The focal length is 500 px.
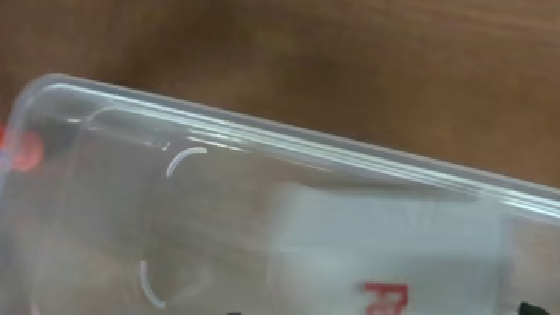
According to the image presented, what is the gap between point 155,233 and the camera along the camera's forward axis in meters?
0.329

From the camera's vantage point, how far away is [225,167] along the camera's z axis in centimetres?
31.6

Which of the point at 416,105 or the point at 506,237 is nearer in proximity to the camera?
the point at 506,237

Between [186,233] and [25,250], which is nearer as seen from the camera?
[25,250]

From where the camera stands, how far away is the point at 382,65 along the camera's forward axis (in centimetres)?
28.6

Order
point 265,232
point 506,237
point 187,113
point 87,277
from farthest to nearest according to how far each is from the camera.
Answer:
point 87,277 → point 265,232 → point 506,237 → point 187,113

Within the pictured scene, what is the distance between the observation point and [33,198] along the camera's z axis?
0.266 metres

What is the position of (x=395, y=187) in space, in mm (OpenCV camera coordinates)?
(64, 17, 272)

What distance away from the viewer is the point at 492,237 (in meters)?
0.252

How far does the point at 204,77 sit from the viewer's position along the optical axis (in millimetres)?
330

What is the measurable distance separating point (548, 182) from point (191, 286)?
0.215 meters

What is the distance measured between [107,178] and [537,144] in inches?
9.90

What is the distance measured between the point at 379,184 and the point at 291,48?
0.330ft

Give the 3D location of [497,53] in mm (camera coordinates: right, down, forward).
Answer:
(120, -58, 263)

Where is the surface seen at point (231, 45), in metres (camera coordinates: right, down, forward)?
(-0.029, -0.071, 0.326)

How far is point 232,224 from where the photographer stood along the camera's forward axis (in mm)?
310

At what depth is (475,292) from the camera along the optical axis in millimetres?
251

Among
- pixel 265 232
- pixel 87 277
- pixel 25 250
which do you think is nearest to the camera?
pixel 25 250

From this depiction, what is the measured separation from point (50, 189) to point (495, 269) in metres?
0.232

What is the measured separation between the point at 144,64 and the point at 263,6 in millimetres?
89

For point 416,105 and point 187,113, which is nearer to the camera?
point 187,113

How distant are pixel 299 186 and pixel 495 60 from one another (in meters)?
0.132

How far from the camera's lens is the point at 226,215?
312 mm
